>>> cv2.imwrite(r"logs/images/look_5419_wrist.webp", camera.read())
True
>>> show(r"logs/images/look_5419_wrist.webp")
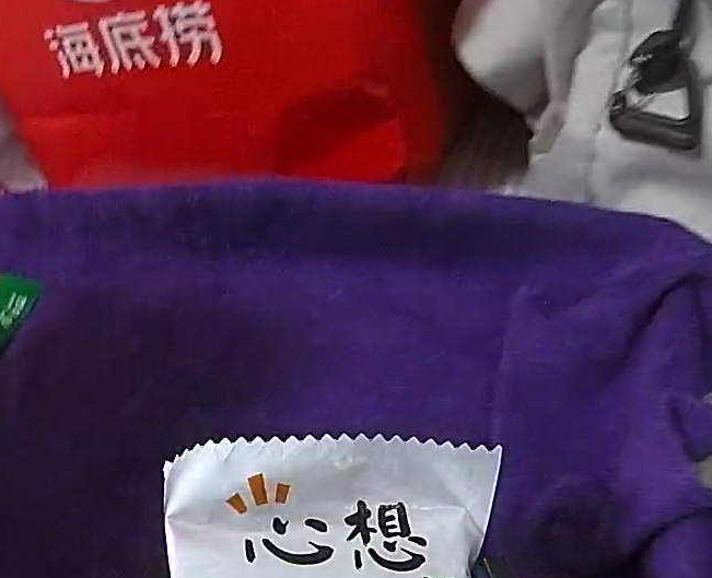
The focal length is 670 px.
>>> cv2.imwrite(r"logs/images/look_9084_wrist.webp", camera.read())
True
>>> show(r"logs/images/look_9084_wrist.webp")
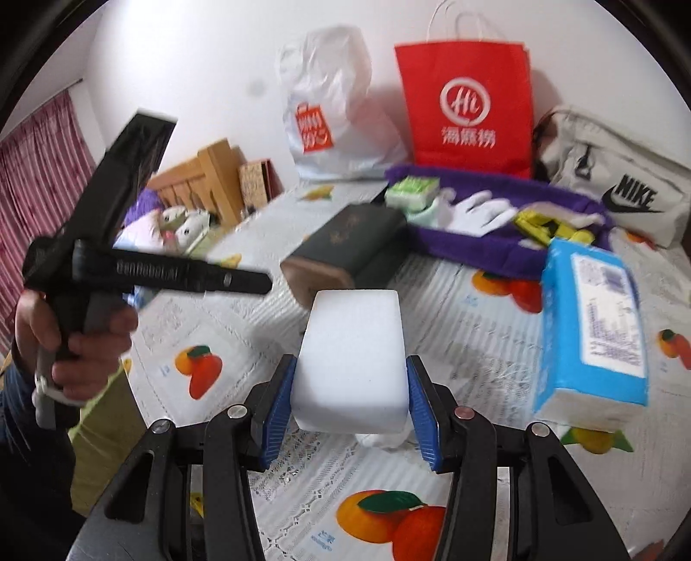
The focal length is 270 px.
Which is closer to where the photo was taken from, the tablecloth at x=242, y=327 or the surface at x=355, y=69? tablecloth at x=242, y=327
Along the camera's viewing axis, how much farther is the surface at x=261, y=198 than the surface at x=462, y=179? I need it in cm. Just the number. 48.0
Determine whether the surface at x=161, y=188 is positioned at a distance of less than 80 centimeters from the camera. no
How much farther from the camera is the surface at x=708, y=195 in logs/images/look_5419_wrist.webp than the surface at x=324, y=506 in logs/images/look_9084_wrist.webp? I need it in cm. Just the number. 6.6
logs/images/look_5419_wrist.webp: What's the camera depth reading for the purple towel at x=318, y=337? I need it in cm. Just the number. 24.2
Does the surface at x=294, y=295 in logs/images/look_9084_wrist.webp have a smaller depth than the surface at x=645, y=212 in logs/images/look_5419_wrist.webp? no
